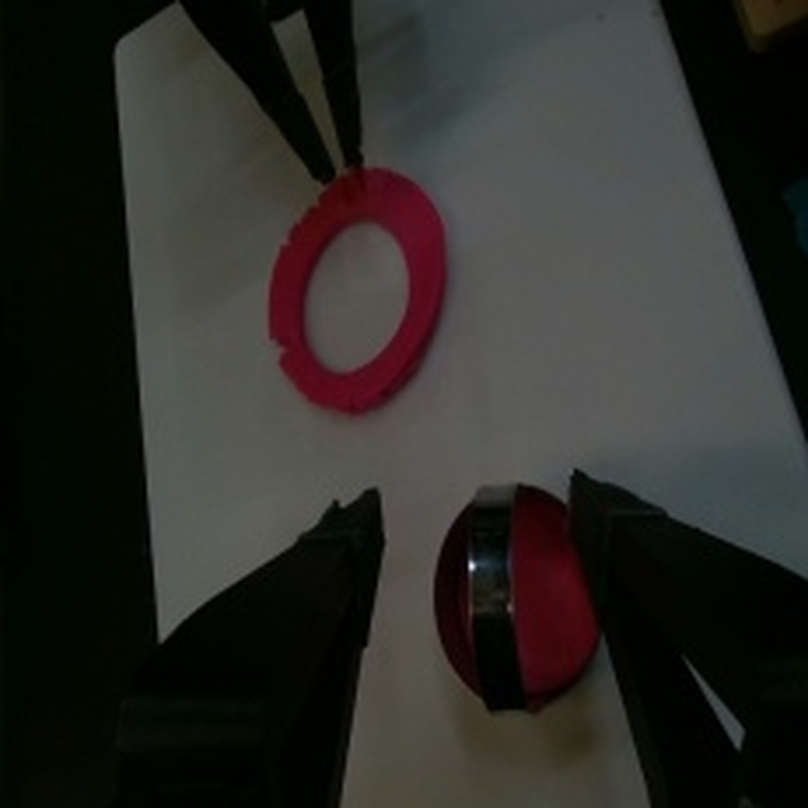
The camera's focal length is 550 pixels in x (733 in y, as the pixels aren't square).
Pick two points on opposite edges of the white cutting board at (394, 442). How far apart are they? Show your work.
True span: about 27.8 cm
Edge pixels: (149, 463), (791, 410)
Span in pixels = sqrt((791 - 149)^2 + (463 - 410)^2) = 644 px
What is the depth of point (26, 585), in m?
0.281
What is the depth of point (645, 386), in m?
0.206
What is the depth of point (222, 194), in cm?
28.2
